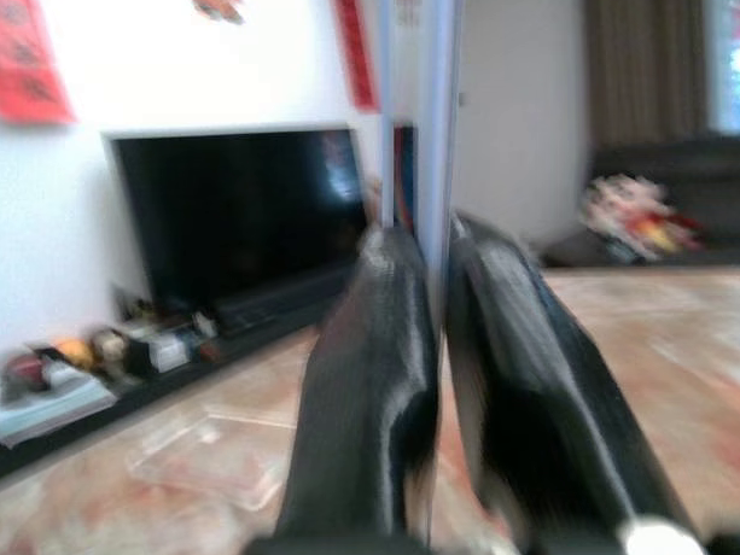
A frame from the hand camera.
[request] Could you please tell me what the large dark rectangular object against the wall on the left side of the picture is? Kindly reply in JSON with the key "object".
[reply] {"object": "television"}
[request] Depth reading at pixel x=680, y=345? Give it in millimeters.
[reply] Maybe 469 mm.
[request] Estimate how far pixel x=292, y=524 lies from the thin sheet seen at x=430, y=106 in the physical scene. Give it in millimeters.
[reply] It comes to 62 mm.
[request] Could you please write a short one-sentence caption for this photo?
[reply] A blurry view past two black gripper fingers shows a living room seen across a tabletop.
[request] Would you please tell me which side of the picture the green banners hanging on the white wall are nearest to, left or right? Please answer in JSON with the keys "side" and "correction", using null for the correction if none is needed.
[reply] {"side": "left", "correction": "The banners on the wall are red, not green; one is at the far left and the other is just left of the middle."}
[request] Judge whether the thin sheet seen at x=430, y=106 lies more than 40 mm away from the camera. Reply YES or NO.
[reply] YES
